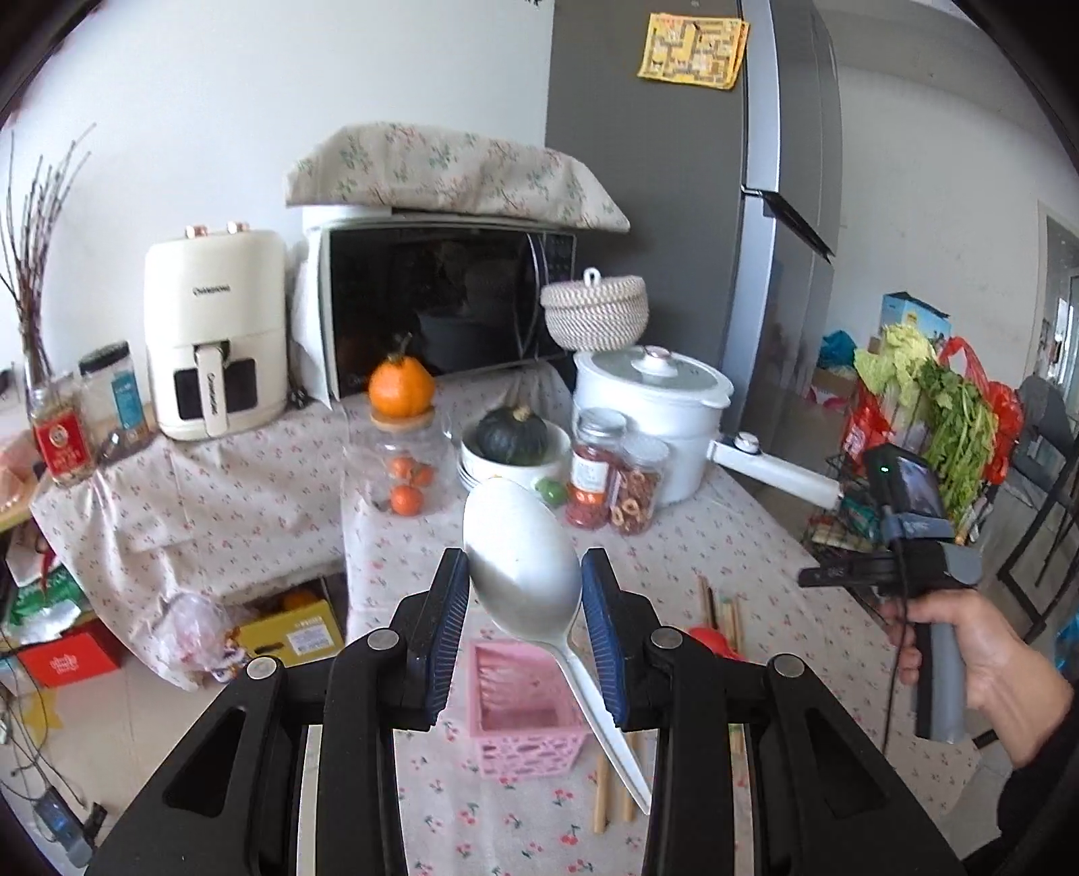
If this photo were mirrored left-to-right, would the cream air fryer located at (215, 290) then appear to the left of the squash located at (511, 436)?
no

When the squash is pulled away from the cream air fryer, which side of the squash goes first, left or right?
right

